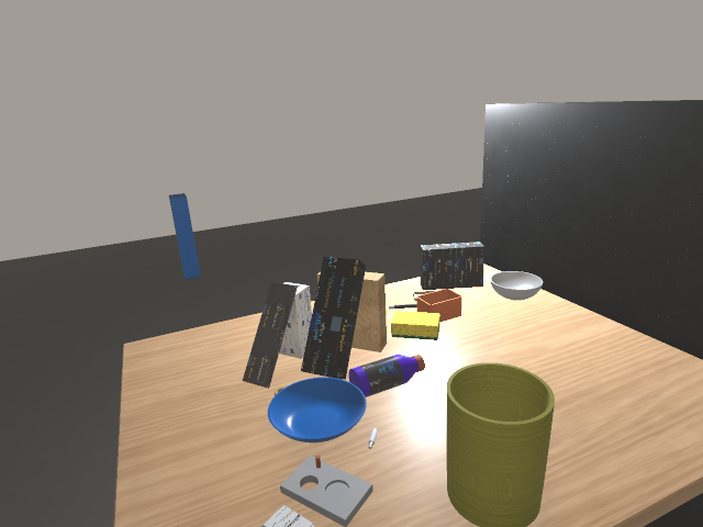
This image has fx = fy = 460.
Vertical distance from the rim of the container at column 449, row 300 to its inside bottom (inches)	1.9 inches
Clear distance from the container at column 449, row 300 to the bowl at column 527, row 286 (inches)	4.6 inches
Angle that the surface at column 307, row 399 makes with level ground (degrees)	36°
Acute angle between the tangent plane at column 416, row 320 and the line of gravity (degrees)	88°
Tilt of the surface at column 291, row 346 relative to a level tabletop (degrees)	90°
